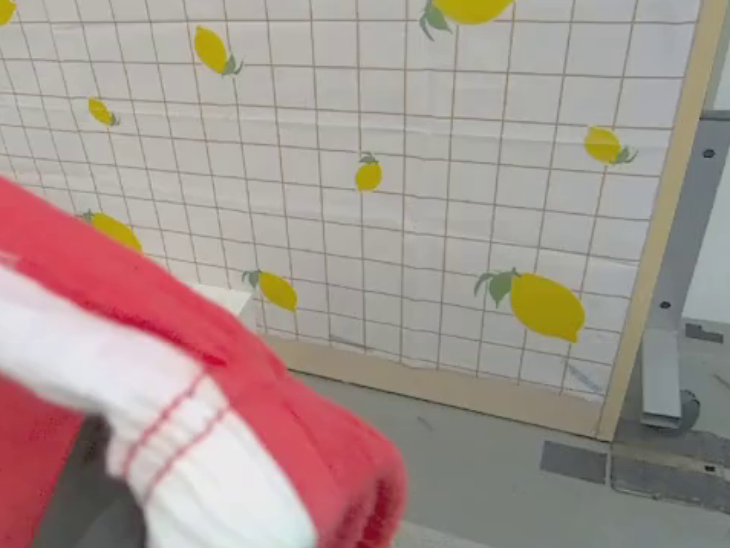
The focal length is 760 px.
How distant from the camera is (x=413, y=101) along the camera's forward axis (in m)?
0.850

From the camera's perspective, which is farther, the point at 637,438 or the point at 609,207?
the point at 637,438

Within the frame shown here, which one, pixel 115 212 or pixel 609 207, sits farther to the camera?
pixel 115 212

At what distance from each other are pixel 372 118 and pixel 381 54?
0.244 ft

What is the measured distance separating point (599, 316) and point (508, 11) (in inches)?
14.11

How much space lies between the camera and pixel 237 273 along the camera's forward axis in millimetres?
1073

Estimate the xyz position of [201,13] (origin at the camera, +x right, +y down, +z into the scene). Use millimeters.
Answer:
(-180, -296, 849)

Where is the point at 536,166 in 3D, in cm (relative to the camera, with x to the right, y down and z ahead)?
(16.8, -11.0, 85.8)

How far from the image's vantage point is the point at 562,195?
0.868 m

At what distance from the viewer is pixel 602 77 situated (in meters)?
0.787

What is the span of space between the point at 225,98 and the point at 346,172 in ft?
0.552

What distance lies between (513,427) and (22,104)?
791mm

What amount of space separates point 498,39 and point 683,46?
15.1 cm

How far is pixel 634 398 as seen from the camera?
1045mm

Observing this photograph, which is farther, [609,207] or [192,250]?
[192,250]

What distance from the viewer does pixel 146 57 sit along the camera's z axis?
90.1 cm

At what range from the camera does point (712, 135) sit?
3.175 ft

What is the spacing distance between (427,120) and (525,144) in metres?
0.099

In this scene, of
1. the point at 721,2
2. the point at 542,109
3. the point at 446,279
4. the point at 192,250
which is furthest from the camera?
the point at 192,250

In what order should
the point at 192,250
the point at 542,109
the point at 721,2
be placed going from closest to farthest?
the point at 721,2 < the point at 542,109 < the point at 192,250

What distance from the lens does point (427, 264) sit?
971mm

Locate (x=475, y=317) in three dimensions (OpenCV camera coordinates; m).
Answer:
(0.127, 0.054, 0.995)

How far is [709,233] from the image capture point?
1.063 meters
